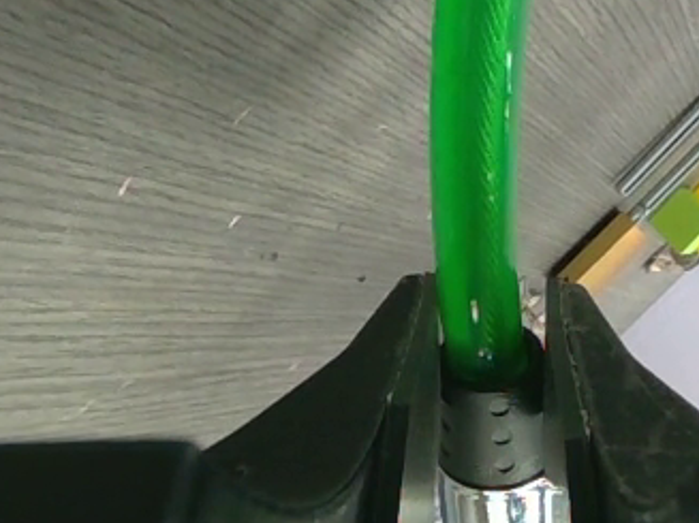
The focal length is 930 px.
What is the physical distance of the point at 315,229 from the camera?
0.707 feet

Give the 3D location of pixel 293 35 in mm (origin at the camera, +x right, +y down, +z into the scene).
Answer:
(-9, -37, 153)

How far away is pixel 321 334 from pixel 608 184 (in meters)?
0.14

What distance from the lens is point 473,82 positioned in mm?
113

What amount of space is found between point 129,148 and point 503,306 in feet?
0.21

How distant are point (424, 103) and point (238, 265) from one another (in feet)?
0.17

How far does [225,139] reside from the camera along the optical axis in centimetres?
16.4

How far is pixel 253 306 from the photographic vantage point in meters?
0.23

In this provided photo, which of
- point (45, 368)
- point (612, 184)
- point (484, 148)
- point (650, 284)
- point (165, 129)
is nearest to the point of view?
point (484, 148)

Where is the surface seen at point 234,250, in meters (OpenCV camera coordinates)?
(-0.023, -0.003, 0.198)

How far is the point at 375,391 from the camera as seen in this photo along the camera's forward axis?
0.314ft

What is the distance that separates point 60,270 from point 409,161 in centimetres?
8.7

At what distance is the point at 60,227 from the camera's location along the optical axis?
6.09 inches

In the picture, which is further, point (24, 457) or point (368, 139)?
point (368, 139)

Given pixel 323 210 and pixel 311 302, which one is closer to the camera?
pixel 323 210

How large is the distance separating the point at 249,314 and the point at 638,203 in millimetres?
227

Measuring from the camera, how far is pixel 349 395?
94 millimetres

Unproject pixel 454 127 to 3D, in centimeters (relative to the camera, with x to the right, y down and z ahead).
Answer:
(1.3, -1.7, 11.6)

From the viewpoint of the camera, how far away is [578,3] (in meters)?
0.21

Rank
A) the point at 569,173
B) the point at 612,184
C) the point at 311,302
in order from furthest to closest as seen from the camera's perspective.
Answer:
1. the point at 612,184
2. the point at 569,173
3. the point at 311,302

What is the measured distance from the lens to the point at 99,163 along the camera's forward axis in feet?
0.48

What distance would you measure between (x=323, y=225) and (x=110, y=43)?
0.09 meters

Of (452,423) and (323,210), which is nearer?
(452,423)
